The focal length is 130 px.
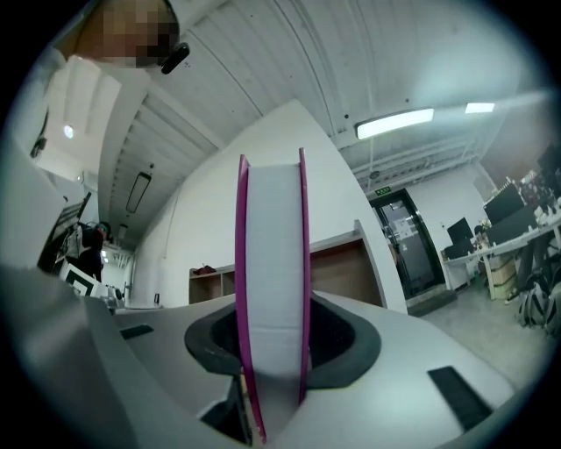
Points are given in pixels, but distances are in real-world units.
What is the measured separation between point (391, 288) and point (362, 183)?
2560mm

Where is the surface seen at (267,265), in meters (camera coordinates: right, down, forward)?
(-0.009, 0.025, 0.080)

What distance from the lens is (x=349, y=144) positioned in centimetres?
147.6

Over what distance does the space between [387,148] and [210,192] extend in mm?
2730

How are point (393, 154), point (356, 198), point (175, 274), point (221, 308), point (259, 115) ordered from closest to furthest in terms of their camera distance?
point (221, 308) < point (356, 198) < point (175, 274) < point (259, 115) < point (393, 154)

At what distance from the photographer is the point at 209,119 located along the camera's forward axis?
1.14 metres

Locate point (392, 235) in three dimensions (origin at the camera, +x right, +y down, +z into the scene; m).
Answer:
(2.434, 0.223, 2.430)

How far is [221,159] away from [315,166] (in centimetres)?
112.8

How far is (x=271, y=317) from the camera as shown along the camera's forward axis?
0.245 feet

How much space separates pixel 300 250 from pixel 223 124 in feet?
5.89

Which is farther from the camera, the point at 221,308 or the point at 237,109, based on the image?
the point at 237,109

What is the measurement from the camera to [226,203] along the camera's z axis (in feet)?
3.01

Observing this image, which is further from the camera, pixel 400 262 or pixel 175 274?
pixel 400 262

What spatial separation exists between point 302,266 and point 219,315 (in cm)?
5.9

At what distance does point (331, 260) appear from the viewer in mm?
471

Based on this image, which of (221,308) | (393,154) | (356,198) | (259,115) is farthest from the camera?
(393,154)

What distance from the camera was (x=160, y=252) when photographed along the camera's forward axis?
136.1 centimetres

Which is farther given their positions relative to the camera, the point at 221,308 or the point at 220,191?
the point at 220,191

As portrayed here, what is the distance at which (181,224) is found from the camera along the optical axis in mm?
1238

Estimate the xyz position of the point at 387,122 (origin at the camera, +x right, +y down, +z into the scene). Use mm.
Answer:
(1133, -1117, 984)

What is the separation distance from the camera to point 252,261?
0.08m

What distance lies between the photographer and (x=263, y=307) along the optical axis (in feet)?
0.25

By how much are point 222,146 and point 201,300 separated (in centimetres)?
154.3
